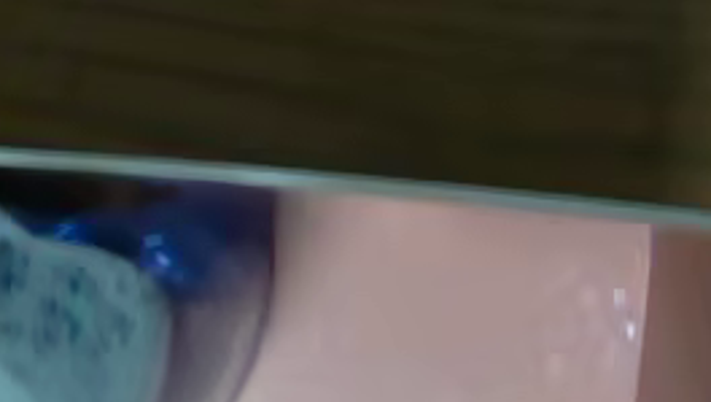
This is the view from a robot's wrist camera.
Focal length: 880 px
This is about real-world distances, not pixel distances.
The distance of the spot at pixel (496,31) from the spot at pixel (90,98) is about ten centimetres.
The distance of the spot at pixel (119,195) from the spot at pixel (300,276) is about five centimetres.
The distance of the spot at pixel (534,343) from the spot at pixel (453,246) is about three centimetres.
